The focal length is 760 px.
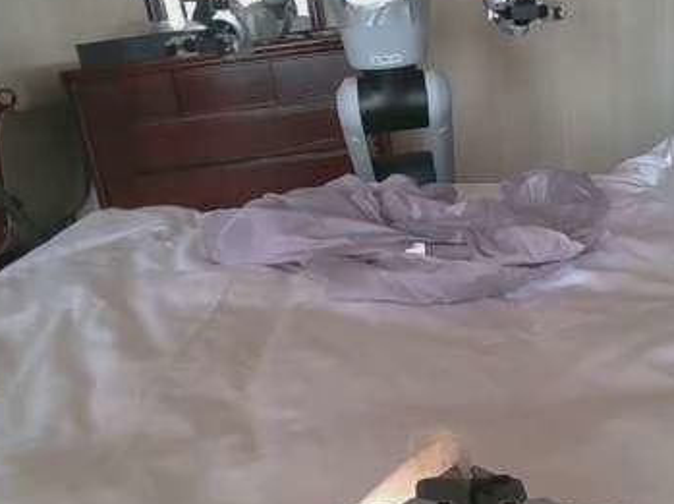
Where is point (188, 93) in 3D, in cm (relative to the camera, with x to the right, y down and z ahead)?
(-53.4, -57.5, 291.6)

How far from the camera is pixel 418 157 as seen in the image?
215.4 cm

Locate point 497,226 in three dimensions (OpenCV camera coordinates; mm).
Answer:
(200, -31, 930)

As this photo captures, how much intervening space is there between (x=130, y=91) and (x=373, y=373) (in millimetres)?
2442

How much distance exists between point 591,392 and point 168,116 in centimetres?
255.4

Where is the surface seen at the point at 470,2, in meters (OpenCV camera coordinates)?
(0.558, -1.030, 3.183)

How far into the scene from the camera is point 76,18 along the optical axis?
3.329 meters

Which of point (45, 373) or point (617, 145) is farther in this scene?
point (617, 145)

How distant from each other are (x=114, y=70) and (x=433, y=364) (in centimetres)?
247.0

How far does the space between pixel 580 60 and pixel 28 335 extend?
280.3 centimetres

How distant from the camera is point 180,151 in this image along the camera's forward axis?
2.981m

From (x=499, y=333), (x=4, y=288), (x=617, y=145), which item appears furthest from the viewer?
(x=617, y=145)

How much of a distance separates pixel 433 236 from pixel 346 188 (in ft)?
0.940

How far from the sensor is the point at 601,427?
54.7cm

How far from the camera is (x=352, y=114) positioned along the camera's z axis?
1.850 meters

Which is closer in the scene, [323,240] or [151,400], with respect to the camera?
[151,400]

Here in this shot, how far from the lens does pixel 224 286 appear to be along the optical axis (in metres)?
1.037

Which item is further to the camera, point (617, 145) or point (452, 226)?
point (617, 145)

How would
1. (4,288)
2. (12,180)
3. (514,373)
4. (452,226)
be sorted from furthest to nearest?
(12,180)
(4,288)
(452,226)
(514,373)

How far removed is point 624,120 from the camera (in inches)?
127.92

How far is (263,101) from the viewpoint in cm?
291.0

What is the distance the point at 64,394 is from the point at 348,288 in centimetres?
33.6

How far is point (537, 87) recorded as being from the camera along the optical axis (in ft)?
10.680
